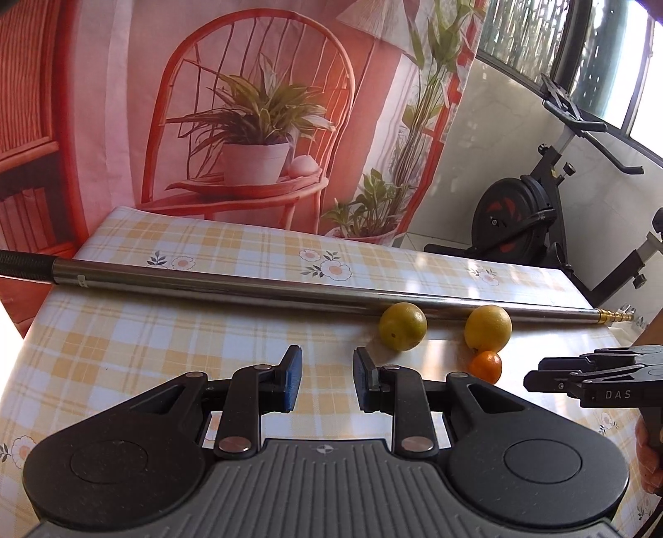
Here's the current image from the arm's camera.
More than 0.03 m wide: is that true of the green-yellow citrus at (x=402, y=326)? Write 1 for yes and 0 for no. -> 1
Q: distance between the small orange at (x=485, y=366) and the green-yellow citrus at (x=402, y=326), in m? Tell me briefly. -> Looks like 0.098 m.
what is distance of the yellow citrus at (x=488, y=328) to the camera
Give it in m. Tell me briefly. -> Estimated at 0.288 m.
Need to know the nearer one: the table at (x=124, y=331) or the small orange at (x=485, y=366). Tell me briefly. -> Looks like the table.
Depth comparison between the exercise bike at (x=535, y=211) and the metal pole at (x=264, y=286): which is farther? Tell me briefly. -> The exercise bike is the farther one.
